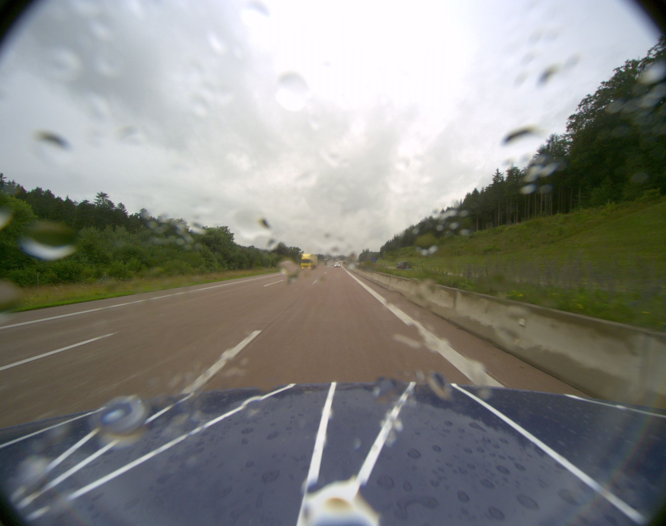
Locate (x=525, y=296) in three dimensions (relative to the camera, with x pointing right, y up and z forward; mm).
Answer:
(4306, -684, 5272)

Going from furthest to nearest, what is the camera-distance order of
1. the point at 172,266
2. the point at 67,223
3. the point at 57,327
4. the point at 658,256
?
the point at 67,223 → the point at 172,266 → the point at 658,256 → the point at 57,327

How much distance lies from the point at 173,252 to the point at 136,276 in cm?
1510

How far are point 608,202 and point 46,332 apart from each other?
73289 mm

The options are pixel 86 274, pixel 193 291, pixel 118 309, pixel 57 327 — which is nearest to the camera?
pixel 57 327

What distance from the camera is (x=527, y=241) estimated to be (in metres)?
44.0

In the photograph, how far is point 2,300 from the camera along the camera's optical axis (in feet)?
40.3

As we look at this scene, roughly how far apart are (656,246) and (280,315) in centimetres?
3714

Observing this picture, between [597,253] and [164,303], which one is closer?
[164,303]

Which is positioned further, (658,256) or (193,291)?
(658,256)

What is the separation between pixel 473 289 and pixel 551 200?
92324 millimetres

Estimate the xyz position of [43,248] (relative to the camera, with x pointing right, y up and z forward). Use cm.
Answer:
(-3096, 179, 2492)

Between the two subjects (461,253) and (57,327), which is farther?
(461,253)

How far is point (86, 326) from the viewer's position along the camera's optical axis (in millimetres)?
6905

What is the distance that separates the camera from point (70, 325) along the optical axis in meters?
7.12

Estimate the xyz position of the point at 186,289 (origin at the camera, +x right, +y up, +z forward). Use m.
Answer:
(-11.09, -1.75, 17.50)

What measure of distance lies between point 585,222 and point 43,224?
75781 millimetres

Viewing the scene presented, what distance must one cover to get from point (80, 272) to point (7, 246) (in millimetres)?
4918

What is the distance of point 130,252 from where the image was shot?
110 ft

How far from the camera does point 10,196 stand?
21.7 meters

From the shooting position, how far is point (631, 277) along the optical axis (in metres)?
2.99

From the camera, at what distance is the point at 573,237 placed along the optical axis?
35647 mm

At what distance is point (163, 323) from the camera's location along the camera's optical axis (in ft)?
23.2
